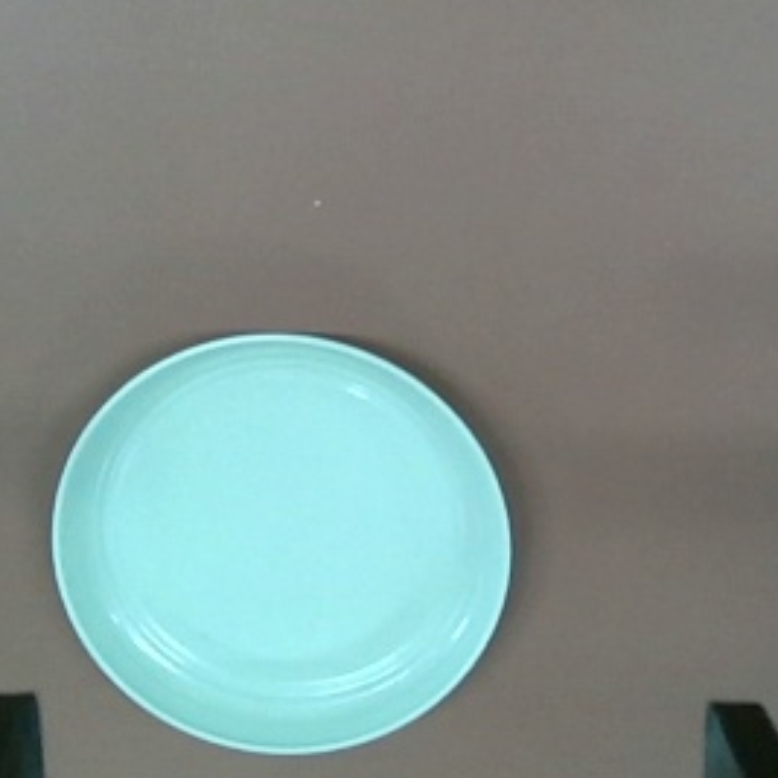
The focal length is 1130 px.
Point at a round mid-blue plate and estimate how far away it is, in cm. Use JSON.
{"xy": [281, 543], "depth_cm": 50.8}
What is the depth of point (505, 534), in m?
0.485
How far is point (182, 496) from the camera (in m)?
0.501
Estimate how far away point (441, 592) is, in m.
0.510
